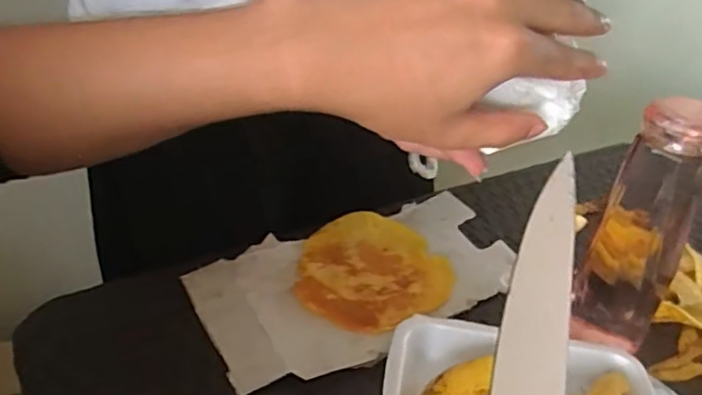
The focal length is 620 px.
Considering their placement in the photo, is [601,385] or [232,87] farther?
[601,385]

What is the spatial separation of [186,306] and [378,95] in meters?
0.278

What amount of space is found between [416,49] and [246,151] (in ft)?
1.007

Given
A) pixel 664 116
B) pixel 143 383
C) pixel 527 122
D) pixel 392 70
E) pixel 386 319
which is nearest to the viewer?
pixel 392 70

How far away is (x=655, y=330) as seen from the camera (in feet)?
1.660

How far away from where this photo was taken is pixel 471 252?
55.5cm

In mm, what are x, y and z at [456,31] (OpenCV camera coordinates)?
(46, -73, 271)

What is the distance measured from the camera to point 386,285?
51.2 cm

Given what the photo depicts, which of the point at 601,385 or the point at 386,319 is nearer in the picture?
the point at 601,385

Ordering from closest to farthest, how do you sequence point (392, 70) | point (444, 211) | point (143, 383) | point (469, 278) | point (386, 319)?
point (392, 70) < point (143, 383) < point (386, 319) < point (469, 278) < point (444, 211)

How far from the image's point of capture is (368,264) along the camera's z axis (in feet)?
1.754

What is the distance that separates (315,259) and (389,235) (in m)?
0.075

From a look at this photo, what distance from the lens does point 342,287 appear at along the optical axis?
1.668 feet

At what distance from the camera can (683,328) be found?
1.588ft

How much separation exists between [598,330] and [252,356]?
26.5cm

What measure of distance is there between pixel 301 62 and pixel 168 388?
256mm

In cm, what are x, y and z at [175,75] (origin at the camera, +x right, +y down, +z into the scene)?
(-8.1, -5.7, 29.4)

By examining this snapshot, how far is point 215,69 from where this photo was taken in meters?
0.288

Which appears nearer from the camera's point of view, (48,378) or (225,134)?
(48,378)

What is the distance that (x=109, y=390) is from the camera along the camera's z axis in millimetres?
411

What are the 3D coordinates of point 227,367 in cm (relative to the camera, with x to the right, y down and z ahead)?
(-8.6, 11.9, 43.7)

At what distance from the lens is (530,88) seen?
31.6 cm

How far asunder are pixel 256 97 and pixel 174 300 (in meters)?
0.252
